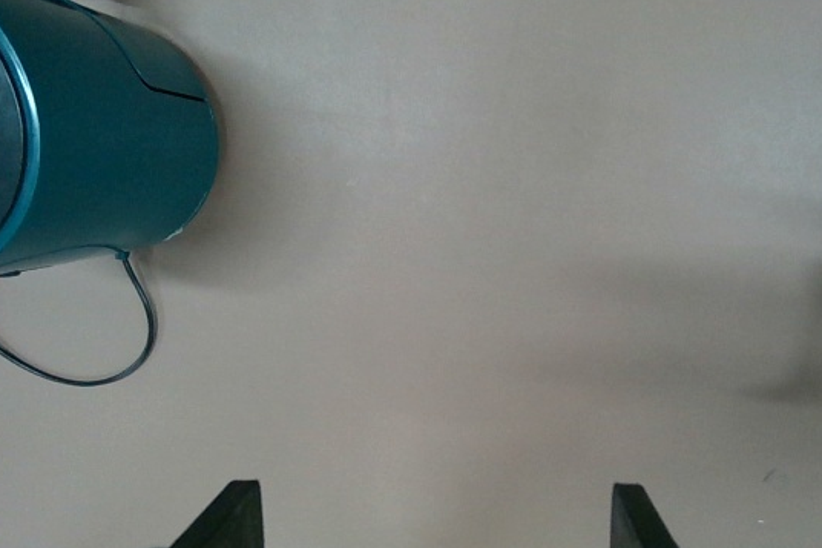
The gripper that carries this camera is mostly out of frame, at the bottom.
Input: Where's the lid at (6, 174) relative to the claw, left or right?
Output: left
Input: Gripper-to-big dark teal cylinder alignment offset, please. Use millimetres.
Output: left 266 mm and up 143 mm
Input: Is the gripper going to be short of the lid at (6, 174) even after moving 110 mm in the direction it points? Return a boolean.
Output: true
